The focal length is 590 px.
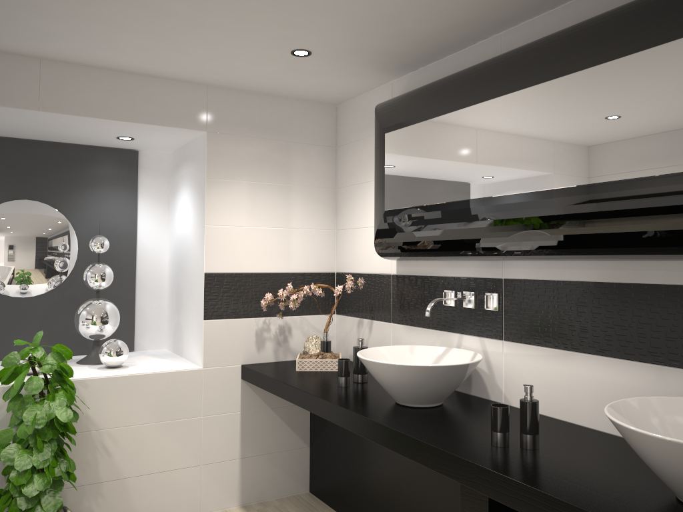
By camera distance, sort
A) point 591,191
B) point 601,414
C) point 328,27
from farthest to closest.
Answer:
point 328,27 → point 601,414 → point 591,191

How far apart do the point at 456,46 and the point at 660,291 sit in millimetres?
1505

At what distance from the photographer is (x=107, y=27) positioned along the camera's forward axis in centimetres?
268

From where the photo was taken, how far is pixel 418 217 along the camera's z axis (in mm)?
2784

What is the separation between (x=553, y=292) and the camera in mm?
2412

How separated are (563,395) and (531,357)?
206mm

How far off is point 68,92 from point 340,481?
265 cm

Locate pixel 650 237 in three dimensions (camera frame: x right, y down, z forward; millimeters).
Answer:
(969, 3, 1854)

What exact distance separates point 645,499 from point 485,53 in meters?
1.99

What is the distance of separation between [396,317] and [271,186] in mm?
1148

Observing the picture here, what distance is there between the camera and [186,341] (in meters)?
3.76

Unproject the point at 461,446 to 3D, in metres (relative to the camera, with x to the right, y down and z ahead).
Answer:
(0.41, 0.72, 2.02)

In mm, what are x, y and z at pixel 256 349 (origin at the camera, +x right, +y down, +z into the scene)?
(-523, 692, 3636)

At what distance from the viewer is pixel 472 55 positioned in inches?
113

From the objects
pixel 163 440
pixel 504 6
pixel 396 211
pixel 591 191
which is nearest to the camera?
pixel 591 191

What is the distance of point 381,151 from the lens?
3.07 meters

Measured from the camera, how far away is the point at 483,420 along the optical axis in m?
2.35

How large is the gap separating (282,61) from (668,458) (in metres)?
2.49

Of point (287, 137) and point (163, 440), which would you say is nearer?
point (163, 440)

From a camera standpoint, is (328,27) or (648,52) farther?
(328,27)

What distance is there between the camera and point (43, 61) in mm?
3089

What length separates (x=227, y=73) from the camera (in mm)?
3327
